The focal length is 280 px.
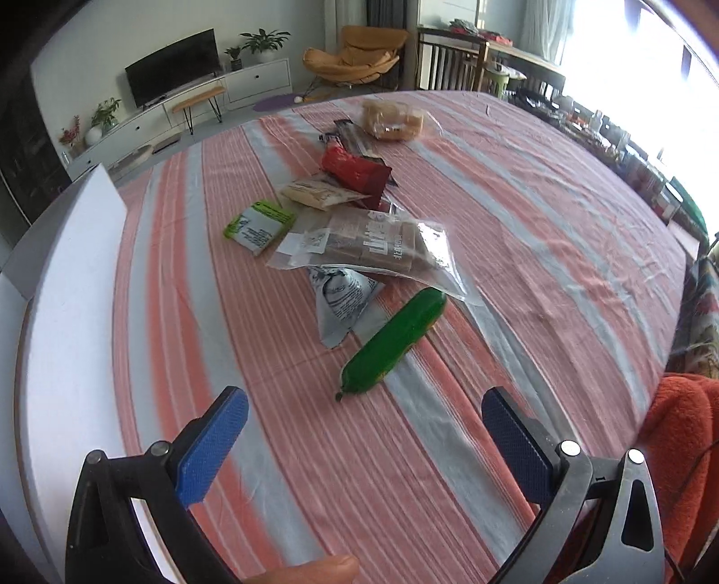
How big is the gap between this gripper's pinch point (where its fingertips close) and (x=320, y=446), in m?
0.063

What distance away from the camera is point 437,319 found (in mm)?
189

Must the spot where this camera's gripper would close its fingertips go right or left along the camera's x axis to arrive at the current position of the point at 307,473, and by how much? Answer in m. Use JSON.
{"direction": "left", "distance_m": 0.034}

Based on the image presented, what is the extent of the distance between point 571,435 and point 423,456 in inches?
4.70

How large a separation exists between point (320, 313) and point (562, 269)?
240mm

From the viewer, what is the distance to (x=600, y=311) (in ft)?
0.659

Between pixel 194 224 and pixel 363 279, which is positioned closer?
pixel 363 279

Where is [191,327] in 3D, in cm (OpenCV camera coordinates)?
(-14.3, 1.7, 19.9)

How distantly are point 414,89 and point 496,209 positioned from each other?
7.709 ft

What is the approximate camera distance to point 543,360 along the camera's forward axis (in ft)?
0.592

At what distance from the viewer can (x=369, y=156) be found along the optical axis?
0.301 m

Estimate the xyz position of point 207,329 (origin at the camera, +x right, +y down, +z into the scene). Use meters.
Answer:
(-0.126, 0.017, 0.198)

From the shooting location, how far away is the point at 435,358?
0.608ft

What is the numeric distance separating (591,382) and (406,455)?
0.551 feet

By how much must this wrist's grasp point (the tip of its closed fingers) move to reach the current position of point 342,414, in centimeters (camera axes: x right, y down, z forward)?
(-1.3, 3.3, 3.6)

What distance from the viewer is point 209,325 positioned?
0.199 meters

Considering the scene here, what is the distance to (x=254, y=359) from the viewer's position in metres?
0.185

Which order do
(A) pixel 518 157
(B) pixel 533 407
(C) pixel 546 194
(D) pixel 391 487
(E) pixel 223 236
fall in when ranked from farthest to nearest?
1. (A) pixel 518 157
2. (C) pixel 546 194
3. (E) pixel 223 236
4. (B) pixel 533 407
5. (D) pixel 391 487

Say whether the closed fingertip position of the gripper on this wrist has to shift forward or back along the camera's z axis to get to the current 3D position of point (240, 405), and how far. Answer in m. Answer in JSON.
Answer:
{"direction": "back", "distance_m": 0.032}

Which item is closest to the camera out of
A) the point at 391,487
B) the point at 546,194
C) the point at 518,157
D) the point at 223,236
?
the point at 391,487

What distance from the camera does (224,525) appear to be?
0.122 meters

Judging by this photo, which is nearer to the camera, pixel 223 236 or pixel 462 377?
pixel 462 377

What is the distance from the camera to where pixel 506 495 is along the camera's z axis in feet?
0.434

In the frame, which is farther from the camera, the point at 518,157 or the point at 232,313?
the point at 518,157

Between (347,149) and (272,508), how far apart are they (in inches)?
14.64

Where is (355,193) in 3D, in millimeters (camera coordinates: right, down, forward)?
(-7, -112, 255)

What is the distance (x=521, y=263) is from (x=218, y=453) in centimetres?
26.8
